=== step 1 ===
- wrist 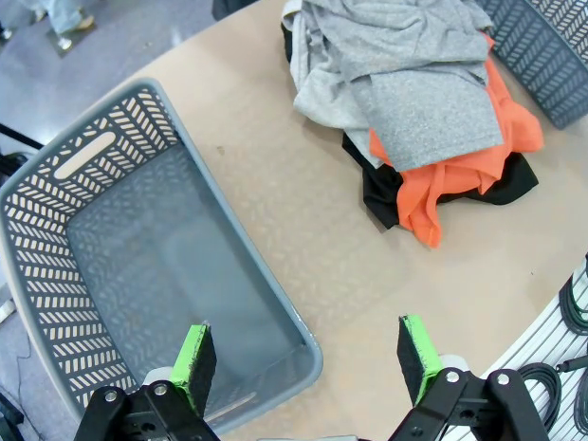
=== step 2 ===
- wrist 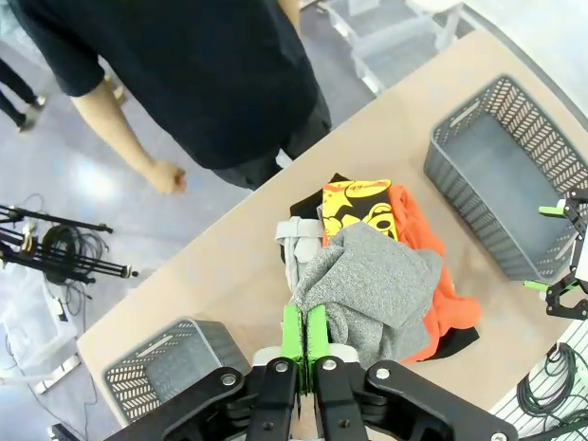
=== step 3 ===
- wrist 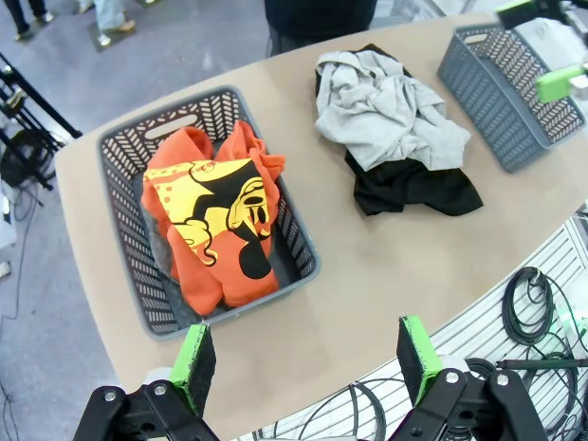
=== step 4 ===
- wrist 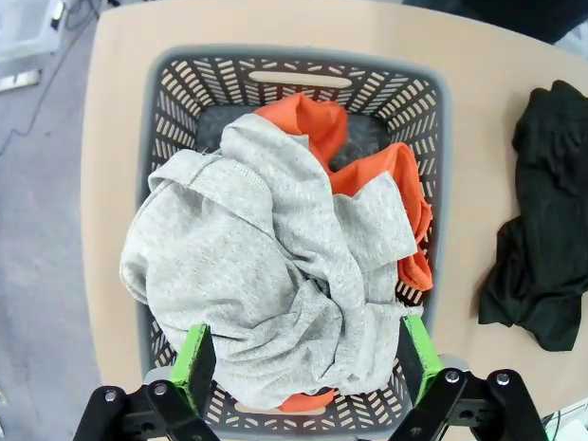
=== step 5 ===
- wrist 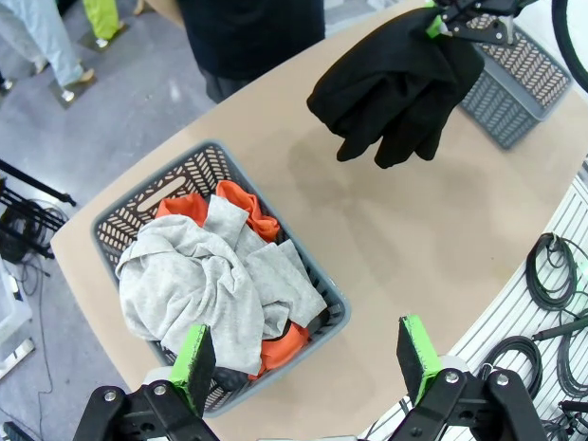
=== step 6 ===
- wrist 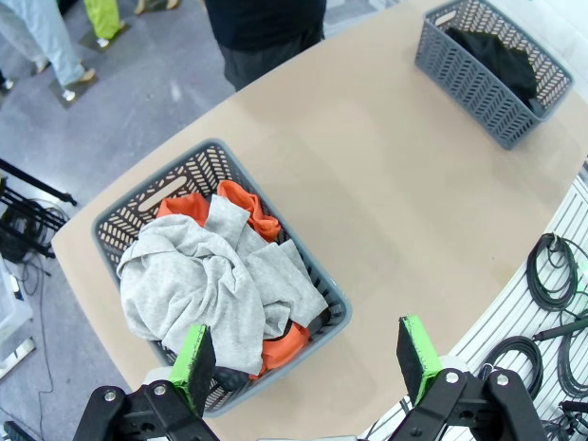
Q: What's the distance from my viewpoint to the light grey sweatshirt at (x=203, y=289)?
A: About 34.7 centimetres
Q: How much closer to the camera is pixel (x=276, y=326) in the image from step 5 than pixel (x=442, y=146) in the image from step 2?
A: 19.9 centimetres
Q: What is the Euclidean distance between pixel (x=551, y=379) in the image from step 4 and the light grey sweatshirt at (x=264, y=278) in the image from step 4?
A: About 52.7 centimetres
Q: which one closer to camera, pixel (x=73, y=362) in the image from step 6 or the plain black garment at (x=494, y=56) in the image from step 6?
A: The plain black garment at (x=494, y=56) in the image from step 6
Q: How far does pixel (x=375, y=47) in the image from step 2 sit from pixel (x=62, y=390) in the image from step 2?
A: About 259.3 centimetres
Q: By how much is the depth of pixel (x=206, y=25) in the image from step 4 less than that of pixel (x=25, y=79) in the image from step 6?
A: 151.9 centimetres
